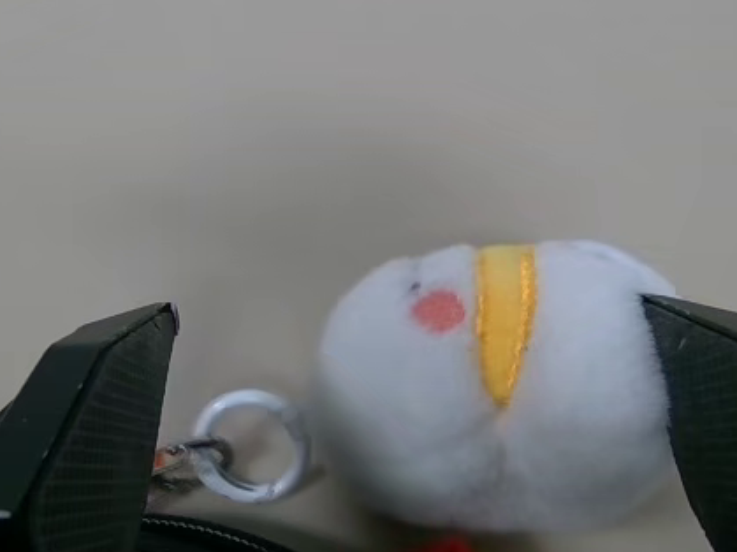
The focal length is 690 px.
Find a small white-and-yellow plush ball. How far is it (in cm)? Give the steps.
Pixel: (498, 384)
Endpoints: (321, 385), (664, 385)
Apparent span = 664 − 321 = 343 px
Actual span ≈ 4.7 cm
Depth = focal length × actual span / apparent span = 690 × 4.7 / 343 = 9.5 cm
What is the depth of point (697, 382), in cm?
8.4
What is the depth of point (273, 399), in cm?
11.7
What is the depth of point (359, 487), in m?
0.104
